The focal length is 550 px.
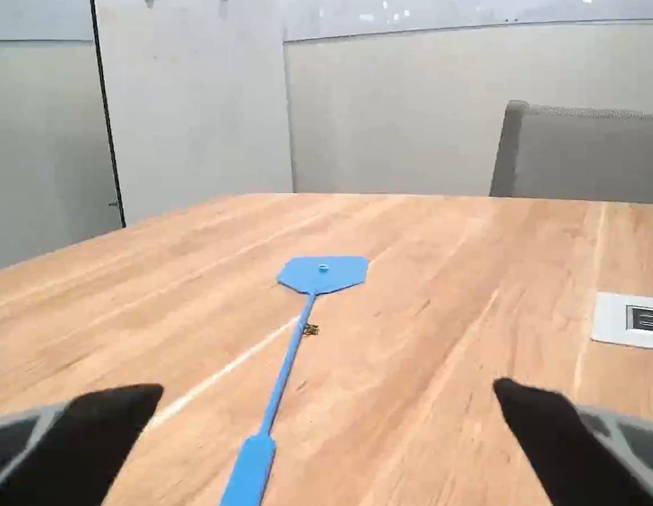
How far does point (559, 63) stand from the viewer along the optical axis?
8.339 feet

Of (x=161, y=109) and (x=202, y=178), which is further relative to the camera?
(x=202, y=178)

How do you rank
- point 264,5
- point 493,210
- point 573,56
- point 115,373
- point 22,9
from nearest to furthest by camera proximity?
1. point 115,373
2. point 493,210
3. point 22,9
4. point 573,56
5. point 264,5

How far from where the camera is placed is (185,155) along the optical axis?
2.484 metres

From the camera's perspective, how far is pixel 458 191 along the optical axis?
2.965 meters

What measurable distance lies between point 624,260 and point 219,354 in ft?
1.682

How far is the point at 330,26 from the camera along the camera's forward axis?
10.046 ft

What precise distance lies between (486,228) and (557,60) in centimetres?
210.7

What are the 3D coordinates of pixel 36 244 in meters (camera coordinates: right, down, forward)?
(-1.206, -0.038, 2.194)

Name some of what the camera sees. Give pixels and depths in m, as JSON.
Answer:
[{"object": "blue fly swatter", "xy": [284, 387], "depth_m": 0.423}, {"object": "bug", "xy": [311, 329], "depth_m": 0.520}]

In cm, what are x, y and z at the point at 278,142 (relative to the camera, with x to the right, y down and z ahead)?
(-27.0, -62.9, 306.2)

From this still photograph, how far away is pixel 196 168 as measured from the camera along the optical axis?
254.4 cm

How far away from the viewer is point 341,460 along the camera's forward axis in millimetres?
335

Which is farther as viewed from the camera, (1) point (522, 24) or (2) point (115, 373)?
(1) point (522, 24)

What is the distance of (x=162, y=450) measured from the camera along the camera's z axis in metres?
0.352

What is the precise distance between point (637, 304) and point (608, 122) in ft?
2.401

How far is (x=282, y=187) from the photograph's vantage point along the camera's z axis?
3.148 meters
